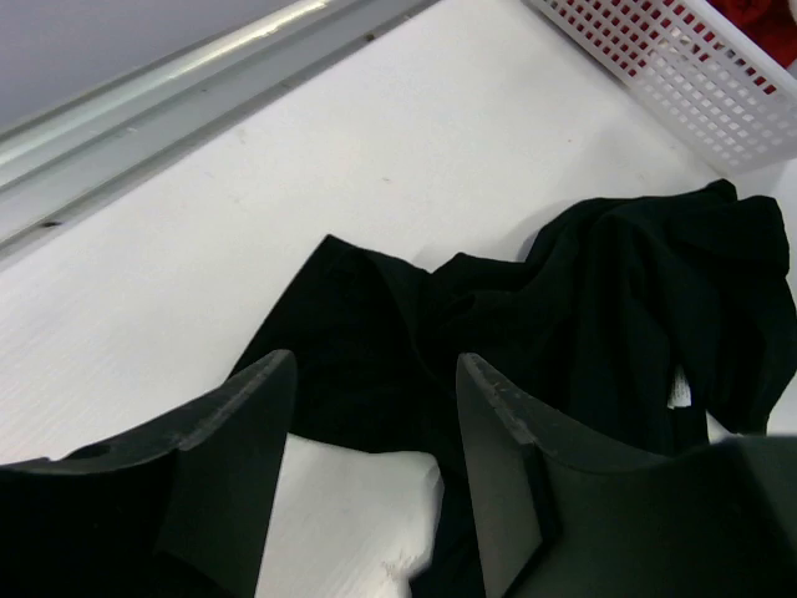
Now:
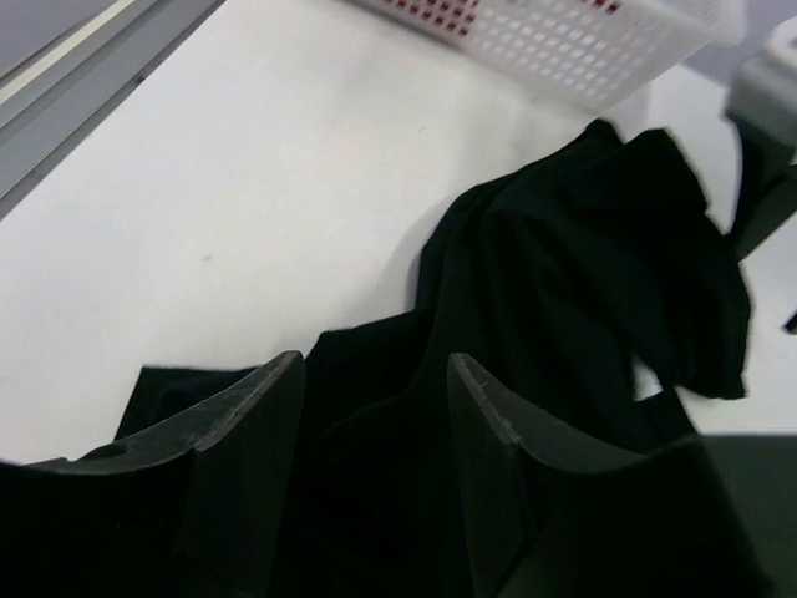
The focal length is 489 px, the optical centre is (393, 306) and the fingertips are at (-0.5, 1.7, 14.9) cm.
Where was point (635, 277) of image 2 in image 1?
[703, 307]
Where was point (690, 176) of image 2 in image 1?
[783, 244]
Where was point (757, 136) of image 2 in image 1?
out of view
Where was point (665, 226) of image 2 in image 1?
[744, 276]
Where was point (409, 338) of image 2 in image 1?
[516, 278]
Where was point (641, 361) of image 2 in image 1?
[683, 376]
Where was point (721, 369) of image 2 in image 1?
[749, 405]
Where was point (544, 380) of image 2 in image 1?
[602, 350]
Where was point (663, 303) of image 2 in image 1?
[719, 336]
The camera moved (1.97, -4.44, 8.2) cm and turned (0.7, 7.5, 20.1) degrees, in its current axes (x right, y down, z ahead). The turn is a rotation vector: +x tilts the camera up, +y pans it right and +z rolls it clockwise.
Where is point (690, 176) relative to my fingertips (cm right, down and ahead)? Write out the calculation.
Same point in image 1: (783, 244)
Lens distortion: small
Without the rotation = (783, 244) rotated by (-0.7, -7.5, -20.1) degrees = (649, 146)
Disparity in x = 649 - 690 = -41 px
Pixels from centre = 649 - 393 = 256 px
Depth = (focal length * move right - pixels from centre * move ahead) / disparity = (489 * 1.97 - 256 * 8.2) / (-41) = (963.33 - 2099.2) / (-41) = -1135.87 / (-41) = 27.7 cm
Right of the camera ~ 17.1 cm
Down from the camera ~ -7.5 cm
Offset = (right, down, depth) - fingertips = (17.1, -7.5, 27.7) - (-0.5, 1.7, 14.9) = (17.6, -9.2, 12.8) cm
Would the fingertips close on that exact spot? no
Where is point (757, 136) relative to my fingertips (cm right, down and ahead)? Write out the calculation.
Same point in image 1: out of view, so can't triangulate
Depth by eye ~ 23.8 cm
Right of the camera ~ 18.0 cm
Down from the camera ~ -8.4 cm
Offset = (right, down, depth) - fingertips = (18.0, -8.4, 23.8) - (-0.5, 1.7, 14.9) = (18.5, -10.1, 8.9) cm
Would the fingertips close on that exact spot? no
